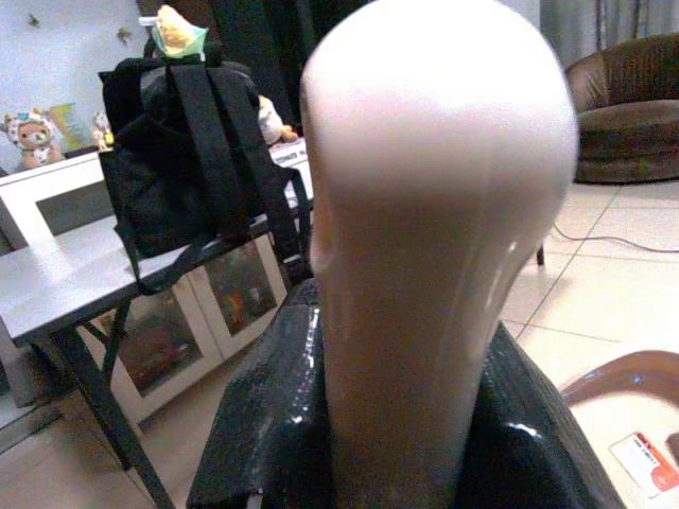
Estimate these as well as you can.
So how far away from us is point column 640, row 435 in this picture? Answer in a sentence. I'd estimate 21.4 in.
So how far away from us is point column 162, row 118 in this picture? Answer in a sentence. I'd estimate 23.4 in.
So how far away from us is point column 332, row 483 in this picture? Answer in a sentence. I'd estimate 2.4 in.
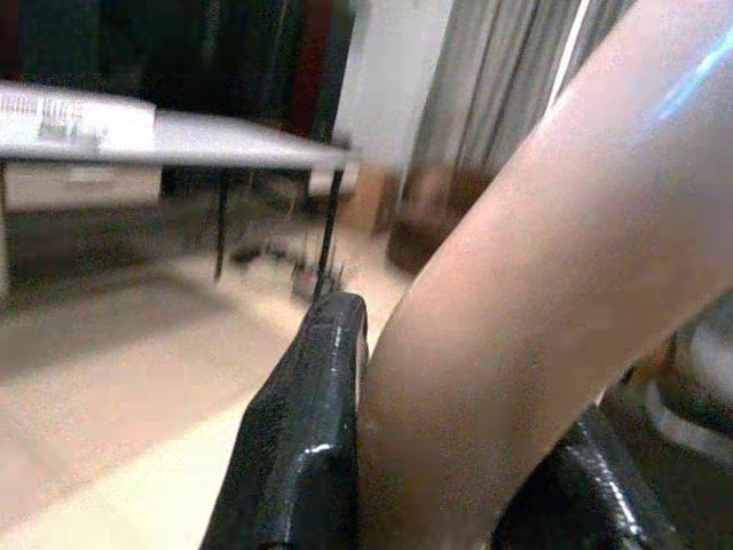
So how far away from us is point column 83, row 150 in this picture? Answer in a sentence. I'd estimate 31.9 in.
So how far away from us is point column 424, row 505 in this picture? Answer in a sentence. I'd estimate 2.3 in.
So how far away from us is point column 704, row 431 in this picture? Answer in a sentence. I'd estimate 37.0 in.
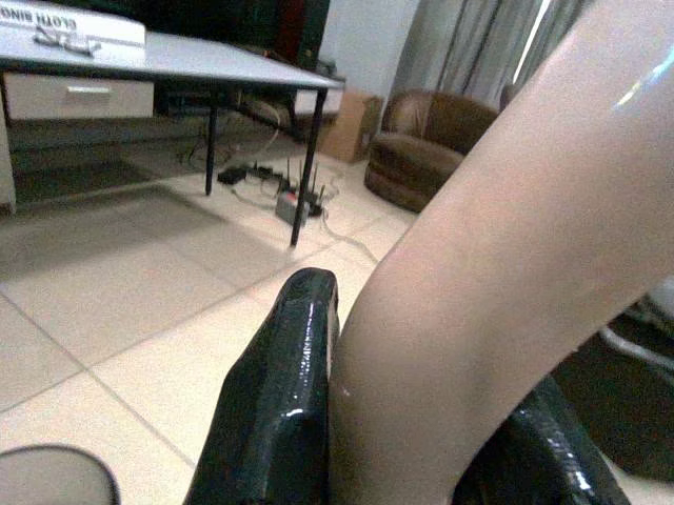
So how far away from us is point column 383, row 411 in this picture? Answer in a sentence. I'd estimate 2.2 in.
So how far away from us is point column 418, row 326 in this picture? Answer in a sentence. I'd estimate 2.2 in.
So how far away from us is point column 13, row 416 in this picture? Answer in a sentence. I'd estimate 31.5 in.
